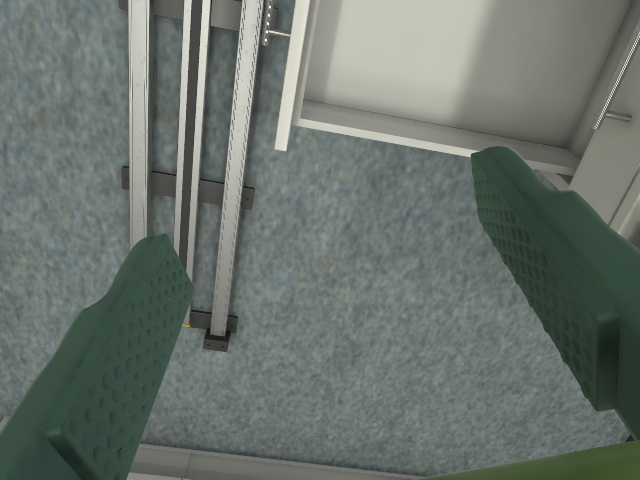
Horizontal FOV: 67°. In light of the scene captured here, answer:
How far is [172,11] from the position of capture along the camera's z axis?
3.332ft

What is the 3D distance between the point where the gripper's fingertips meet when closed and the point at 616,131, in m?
0.643

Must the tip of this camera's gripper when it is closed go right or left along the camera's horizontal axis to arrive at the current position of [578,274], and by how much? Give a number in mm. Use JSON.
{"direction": "right", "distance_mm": 42}

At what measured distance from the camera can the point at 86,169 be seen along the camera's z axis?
120.0 centimetres

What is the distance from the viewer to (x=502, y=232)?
115mm

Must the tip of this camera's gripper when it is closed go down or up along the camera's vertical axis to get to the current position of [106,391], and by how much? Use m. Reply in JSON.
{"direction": "down", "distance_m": 0.036}

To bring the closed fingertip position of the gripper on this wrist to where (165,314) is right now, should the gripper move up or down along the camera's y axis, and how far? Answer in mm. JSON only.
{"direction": "down", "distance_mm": 25}

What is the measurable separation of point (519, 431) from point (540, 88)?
129.8 centimetres

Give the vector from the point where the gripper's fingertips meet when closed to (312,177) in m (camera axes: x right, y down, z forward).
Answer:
(-0.019, -0.150, 1.065)

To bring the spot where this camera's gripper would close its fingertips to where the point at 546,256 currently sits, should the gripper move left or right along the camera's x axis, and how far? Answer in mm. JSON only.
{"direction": "right", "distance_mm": 41}

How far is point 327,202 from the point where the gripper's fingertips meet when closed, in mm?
1103

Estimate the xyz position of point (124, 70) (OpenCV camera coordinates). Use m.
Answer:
(-0.435, -0.377, 1.085)

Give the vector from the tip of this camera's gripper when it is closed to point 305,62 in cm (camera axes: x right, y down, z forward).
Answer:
(-2.1, -23.9, 52.6)

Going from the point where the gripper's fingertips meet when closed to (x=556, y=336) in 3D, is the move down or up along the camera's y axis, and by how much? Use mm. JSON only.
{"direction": "down", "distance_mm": 24}

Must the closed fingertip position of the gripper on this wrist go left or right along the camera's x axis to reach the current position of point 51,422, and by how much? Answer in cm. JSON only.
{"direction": "left", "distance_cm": 4.8}

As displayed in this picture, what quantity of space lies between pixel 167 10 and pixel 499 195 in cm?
107.8

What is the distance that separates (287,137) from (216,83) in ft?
1.616

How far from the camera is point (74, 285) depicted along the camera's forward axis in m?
1.370

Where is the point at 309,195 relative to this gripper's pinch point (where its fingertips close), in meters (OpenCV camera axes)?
(-0.027, -0.107, 1.089)

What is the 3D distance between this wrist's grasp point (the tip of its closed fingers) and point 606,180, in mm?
629
